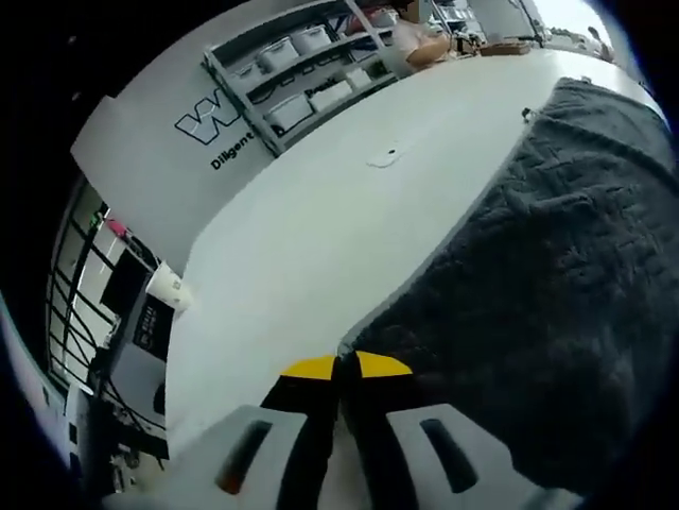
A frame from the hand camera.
Q1. How much distance lies between the surface at column 213, row 106 and the surface at column 172, row 187, point to point? Answer in cm. Return JSON.
A1. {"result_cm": 95.2}

Q2. Is the surface at column 476, row 227 more remote from the camera than the surface at column 480, row 102? Return JSON.
A2. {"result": false}

Q3. depth from camera for the surface at column 172, row 187
Answer in cm. Return JSON.
A3. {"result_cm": 176.0}

Q4. what is distance of the surface at column 266, row 173 to the camera
Answer in cm. Return JSON.
A4. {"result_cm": 64.1}

Q5. For this image, determine the depth of the surface at column 448, row 168. Answer in cm. Return JSON.
A5. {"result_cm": 19.1}

